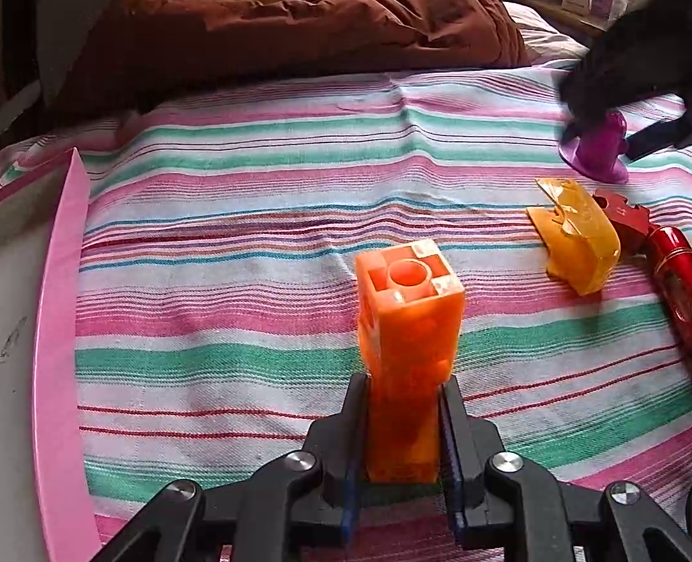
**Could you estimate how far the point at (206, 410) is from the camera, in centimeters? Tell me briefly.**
The point at (206, 410) sits 11.7 cm from the camera.

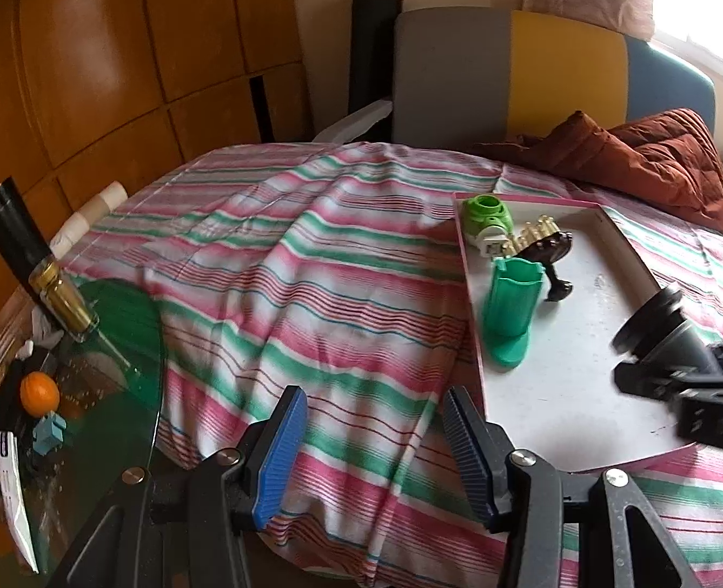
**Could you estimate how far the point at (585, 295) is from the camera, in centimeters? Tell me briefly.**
The point at (585, 295) sits 24.9 cm from the camera.

